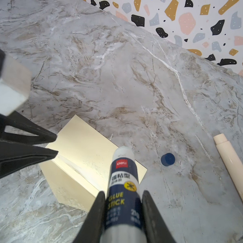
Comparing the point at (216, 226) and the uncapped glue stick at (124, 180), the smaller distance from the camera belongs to the uncapped glue stick at (124, 180).
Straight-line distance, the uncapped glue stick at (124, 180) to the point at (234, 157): 0.34 m.
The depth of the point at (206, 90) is 0.42 m.
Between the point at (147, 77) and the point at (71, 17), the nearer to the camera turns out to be the point at (147, 77).
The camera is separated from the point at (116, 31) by 0.48 m.
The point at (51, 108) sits 0.36 m from the camera.
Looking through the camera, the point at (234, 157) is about 0.31 m away.
